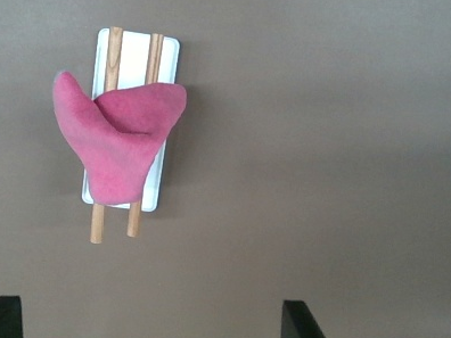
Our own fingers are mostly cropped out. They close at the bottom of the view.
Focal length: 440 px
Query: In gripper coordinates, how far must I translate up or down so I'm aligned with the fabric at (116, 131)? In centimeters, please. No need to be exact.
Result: It's 6 cm up.
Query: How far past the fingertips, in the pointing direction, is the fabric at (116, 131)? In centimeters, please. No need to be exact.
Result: 27 cm in the pointing direction.
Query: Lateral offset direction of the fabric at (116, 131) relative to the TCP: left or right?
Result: I'm going with left.
